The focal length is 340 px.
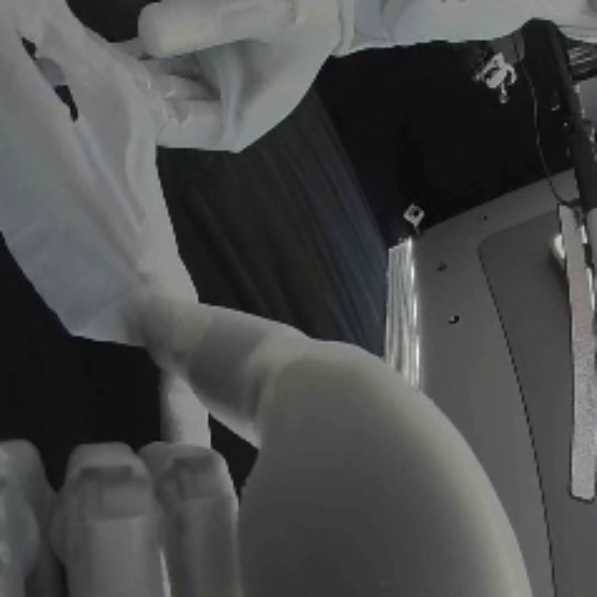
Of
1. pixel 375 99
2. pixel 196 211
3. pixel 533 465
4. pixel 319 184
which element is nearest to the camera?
pixel 196 211

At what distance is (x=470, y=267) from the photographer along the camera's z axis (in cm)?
231.0

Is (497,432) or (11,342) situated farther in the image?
(497,432)

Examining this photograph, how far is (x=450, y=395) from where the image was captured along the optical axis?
172.2cm

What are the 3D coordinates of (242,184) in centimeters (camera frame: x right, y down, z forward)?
(-19.1, -32.9, 119.5)

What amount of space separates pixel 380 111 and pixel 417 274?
40.96 inches

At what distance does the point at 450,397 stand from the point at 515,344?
43.9 centimetres

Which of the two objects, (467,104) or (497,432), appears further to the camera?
(467,104)

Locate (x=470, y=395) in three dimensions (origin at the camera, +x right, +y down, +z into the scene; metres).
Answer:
(0.910, 0.357, 1.642)

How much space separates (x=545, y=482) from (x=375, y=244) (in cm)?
189.8

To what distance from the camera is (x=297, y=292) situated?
53.22 inches

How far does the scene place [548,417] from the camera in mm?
1290

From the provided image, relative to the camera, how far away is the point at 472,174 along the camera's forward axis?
8.542 ft

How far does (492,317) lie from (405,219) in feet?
4.076

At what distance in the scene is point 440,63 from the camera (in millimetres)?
2218

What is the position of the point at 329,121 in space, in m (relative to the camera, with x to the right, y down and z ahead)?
(0.255, -1.089, 2.552)

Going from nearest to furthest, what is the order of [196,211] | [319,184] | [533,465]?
[196,211]
[533,465]
[319,184]

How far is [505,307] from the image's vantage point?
1.882m

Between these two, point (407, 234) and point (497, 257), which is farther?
point (407, 234)

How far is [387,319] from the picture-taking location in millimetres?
2444

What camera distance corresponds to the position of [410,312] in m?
2.386

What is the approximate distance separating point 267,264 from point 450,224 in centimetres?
218.6

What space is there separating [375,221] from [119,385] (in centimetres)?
268.7
